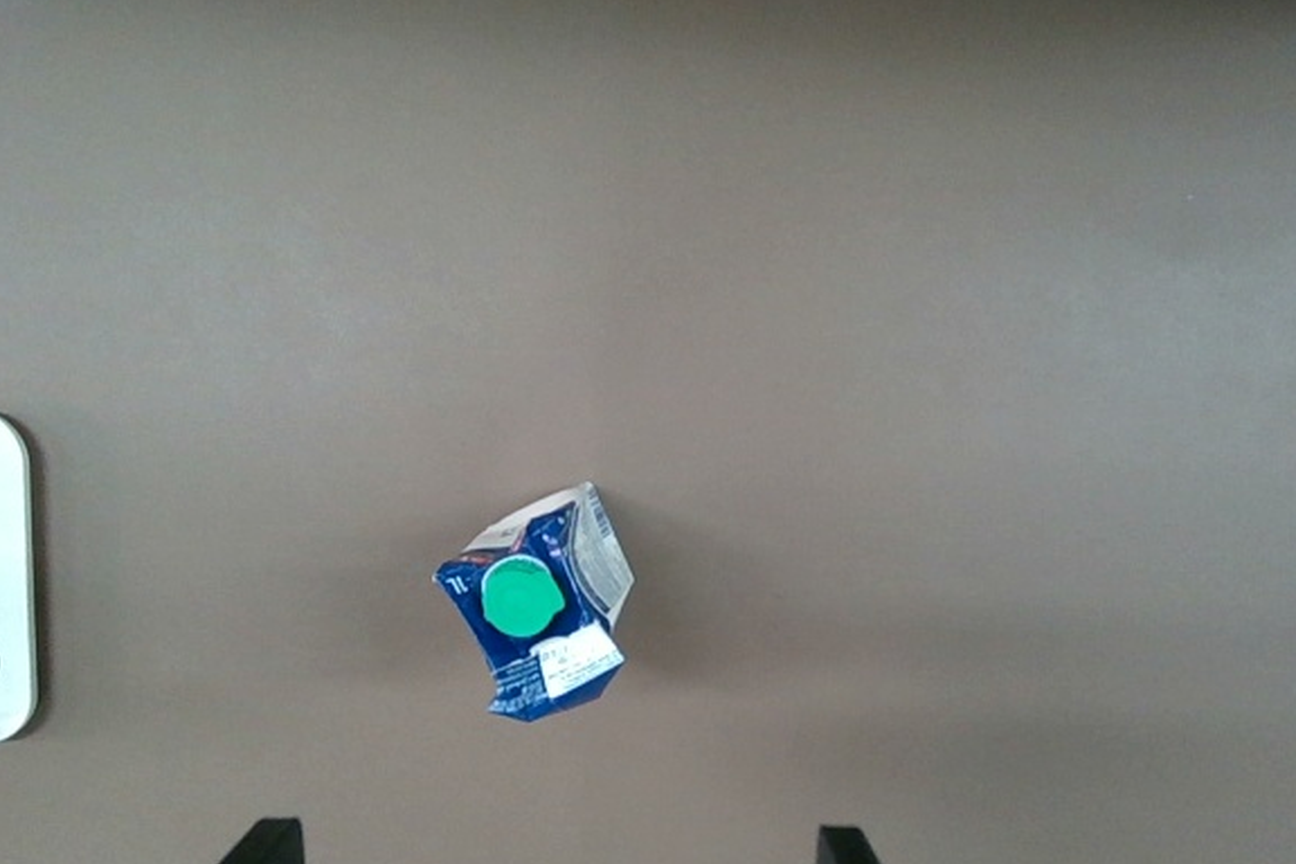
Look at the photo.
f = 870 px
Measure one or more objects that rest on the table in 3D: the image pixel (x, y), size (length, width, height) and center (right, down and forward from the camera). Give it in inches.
blue milk carton: [543, 590], [3.4, 2.9, 6.9], [-2.0, 3.2, 18.5] in

